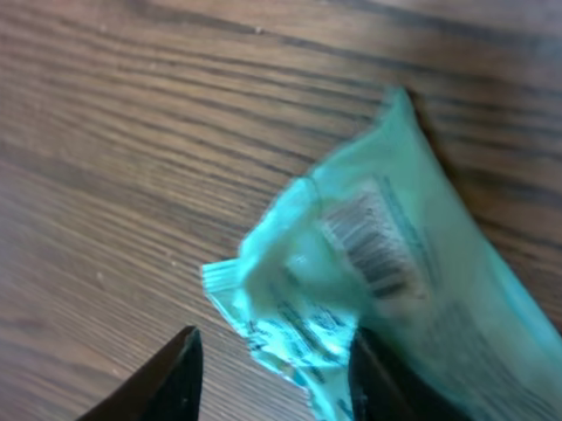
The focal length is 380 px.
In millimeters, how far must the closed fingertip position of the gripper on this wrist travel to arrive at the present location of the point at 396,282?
35

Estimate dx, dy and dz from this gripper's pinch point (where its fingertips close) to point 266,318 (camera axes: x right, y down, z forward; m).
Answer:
(-0.002, -0.006, 0.005)

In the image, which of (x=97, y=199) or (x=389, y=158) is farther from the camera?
(x=97, y=199)

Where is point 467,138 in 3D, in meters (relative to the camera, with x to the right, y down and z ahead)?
(0.045, -0.017, 0.091)

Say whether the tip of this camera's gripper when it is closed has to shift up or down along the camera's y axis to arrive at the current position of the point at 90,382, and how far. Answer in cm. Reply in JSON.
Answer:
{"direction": "down", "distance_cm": 5.2}

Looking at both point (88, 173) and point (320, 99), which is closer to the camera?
point (320, 99)

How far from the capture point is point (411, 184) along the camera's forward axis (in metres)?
0.093

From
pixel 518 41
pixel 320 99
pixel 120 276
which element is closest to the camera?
pixel 518 41

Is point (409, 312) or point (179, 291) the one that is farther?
point (179, 291)

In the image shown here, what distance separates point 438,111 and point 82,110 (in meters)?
0.121

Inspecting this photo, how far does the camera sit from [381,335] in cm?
9.8

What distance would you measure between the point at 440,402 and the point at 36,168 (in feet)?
0.554

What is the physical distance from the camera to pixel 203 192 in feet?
0.415

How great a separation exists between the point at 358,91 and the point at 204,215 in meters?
0.065

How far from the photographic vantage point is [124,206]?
14.3cm

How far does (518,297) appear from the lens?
0.309 feet

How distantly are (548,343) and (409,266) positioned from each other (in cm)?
3.9

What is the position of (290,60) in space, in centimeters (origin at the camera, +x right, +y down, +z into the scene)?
(0.3, -4.1, 10.3)

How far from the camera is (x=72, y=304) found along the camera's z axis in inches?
6.88

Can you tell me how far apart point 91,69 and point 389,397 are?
0.443ft

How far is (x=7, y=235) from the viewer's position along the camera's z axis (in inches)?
7.10

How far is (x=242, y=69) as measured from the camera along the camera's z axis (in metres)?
0.109

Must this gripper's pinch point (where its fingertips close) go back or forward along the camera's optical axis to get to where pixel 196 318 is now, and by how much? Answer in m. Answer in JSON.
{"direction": "forward", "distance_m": 0.050}

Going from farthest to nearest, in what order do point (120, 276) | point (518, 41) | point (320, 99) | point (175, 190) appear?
point (120, 276) → point (175, 190) → point (320, 99) → point (518, 41)

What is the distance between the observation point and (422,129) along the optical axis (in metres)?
0.095

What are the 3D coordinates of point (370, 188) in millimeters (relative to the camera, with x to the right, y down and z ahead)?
(22, -5, 95)
